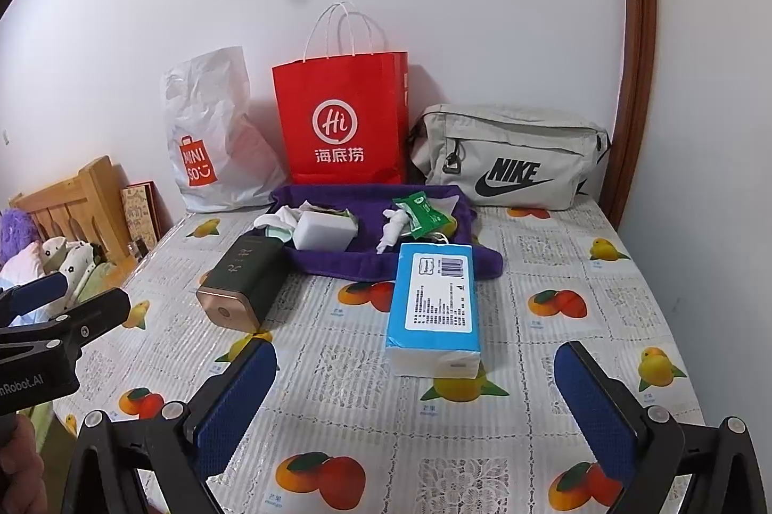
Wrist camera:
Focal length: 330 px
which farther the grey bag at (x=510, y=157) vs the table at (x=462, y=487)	grey bag
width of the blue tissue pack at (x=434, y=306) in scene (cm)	8.5
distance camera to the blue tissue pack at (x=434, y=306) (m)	0.323
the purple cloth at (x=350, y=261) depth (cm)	42.5
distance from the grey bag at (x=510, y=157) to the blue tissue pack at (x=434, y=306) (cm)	33.8
